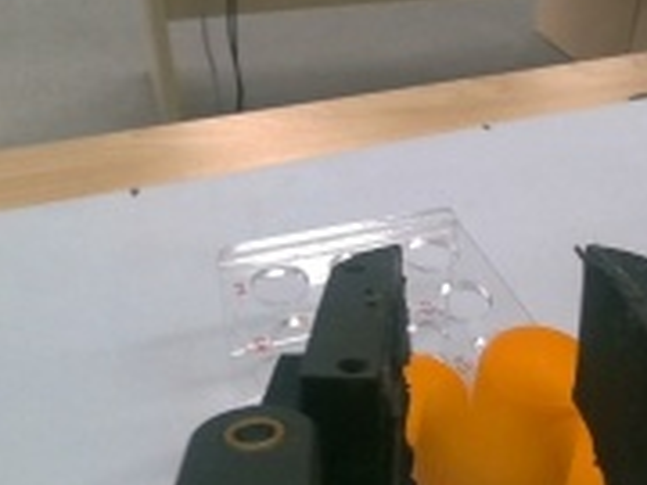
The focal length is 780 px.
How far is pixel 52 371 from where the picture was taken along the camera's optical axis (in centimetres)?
30.5

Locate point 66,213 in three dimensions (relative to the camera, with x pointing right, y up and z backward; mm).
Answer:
(-121, 13, -391)

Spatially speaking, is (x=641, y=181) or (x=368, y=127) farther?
(x=368, y=127)

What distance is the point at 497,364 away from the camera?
119 mm

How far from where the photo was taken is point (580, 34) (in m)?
2.032

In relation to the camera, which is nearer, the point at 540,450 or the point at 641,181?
the point at 540,450

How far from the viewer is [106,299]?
338mm

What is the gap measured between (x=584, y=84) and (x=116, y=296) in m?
0.363

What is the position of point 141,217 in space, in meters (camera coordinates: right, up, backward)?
(-0.085, 0.011, -0.388)

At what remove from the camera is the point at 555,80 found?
550 millimetres

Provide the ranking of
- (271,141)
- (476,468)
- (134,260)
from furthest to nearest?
1. (271,141)
2. (134,260)
3. (476,468)

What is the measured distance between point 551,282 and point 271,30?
6.893 feet

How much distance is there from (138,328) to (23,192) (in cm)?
16.2

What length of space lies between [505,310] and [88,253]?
214 millimetres

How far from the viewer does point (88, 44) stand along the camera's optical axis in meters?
2.372

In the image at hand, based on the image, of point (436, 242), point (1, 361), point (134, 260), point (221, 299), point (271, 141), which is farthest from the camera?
point (271, 141)

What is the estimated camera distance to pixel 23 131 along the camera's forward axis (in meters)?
1.952

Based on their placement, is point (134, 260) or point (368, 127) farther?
point (368, 127)

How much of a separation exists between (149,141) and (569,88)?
0.931ft

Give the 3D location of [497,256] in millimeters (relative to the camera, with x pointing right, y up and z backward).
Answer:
(81, -7, -354)

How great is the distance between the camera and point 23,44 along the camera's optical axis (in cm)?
238.0

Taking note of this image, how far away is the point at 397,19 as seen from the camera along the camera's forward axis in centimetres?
240.0

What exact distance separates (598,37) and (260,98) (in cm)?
85.8
